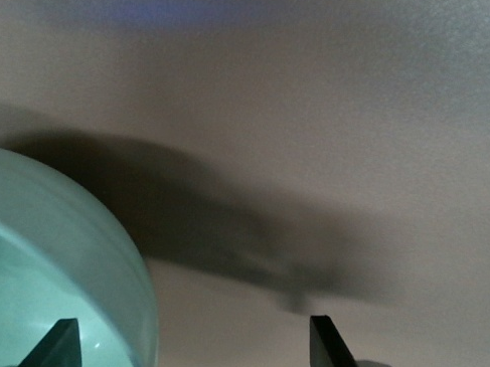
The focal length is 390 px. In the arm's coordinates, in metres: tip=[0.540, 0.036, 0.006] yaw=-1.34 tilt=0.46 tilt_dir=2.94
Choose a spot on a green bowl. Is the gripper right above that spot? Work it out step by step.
Green bowl: at (21, 281)
Where the gripper would land: (202, 298)
Error right in the picture ≈ -0.086 m
Error up in the picture ≈ 0.003 m
Picture right, in the arm's axes = (cos(yaw), sin(yaw)) = (cos(-1.34), sin(-1.34)) = (0.229, -0.973)
Picture up, in the arm's axes = (-sin(yaw), cos(yaw)) = (0.973, 0.229)
Move = error right * picture right + error up * picture up = -0.086 * (0.229, -0.973) + 0.003 * (0.973, 0.229) = (-0.017, 0.084) m
Target = tip + move = (0.540, 0.036) + (-0.017, 0.084) = (0.523, 0.120) m
Distance to move = sqrt((-0.017)^2 + 0.084^2) = 0.086 m
Lined up (within 0.02 m)? 0.086 >= 0.02, so no
